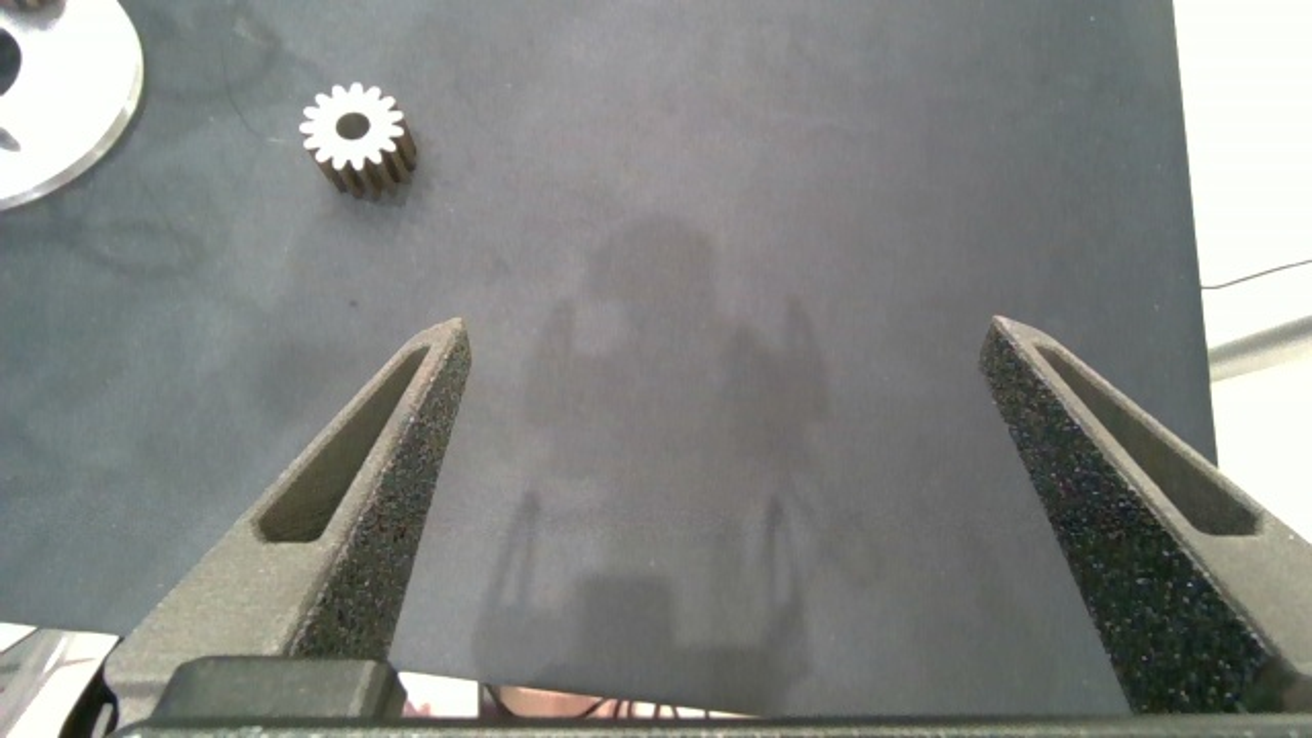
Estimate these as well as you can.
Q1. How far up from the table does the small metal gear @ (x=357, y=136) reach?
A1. 2.4 cm

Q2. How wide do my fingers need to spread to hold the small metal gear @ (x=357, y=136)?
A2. 4.0 cm

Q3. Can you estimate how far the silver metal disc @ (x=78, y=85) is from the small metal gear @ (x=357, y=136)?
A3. 12.5 cm

